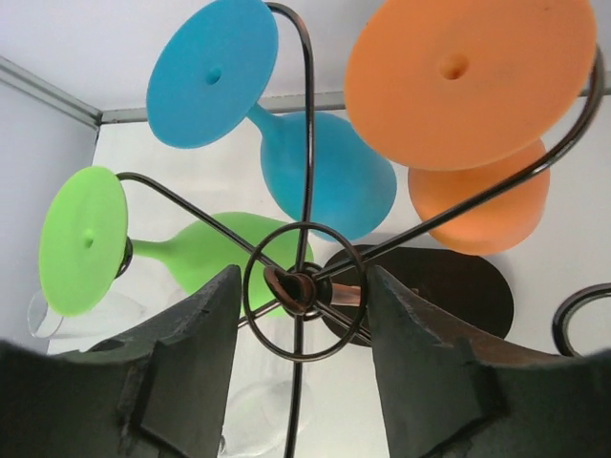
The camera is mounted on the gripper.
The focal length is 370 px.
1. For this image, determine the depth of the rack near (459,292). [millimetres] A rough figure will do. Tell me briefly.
That's 411 mm.
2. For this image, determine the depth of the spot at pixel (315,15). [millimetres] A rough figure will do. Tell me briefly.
That's 397 mm.
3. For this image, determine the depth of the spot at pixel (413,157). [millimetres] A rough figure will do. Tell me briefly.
That's 121 mm.
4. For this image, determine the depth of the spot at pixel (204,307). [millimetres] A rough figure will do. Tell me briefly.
That's 99 mm.
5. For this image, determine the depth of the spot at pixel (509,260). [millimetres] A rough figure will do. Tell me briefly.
That's 415 mm.
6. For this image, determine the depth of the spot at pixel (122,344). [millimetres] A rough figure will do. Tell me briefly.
That's 75 mm.
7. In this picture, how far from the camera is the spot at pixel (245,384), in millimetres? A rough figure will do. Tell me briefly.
Estimated at 495 mm.
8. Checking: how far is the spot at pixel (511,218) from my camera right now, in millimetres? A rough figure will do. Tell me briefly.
The camera is 194 mm from the spot at pixel (511,218).
